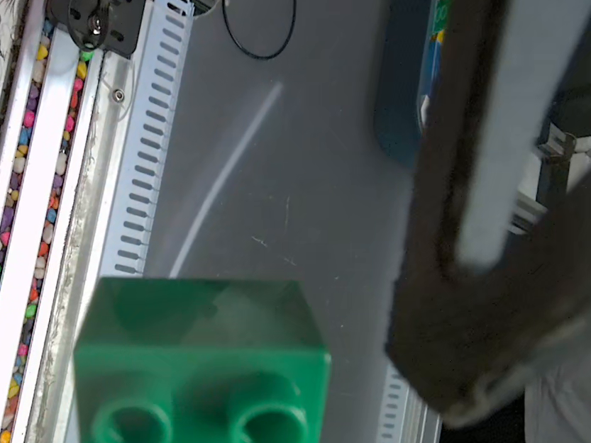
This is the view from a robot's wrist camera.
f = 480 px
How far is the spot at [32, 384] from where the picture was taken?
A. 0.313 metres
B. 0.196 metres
A.
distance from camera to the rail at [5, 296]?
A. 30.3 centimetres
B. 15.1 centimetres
A.
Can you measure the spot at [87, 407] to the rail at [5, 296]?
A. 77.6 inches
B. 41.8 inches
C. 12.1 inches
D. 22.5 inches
C.
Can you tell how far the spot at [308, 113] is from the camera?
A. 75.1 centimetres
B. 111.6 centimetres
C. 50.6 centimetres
C.
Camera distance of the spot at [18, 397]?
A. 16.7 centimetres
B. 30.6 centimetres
B.
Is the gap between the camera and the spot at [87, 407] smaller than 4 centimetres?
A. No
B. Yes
A.
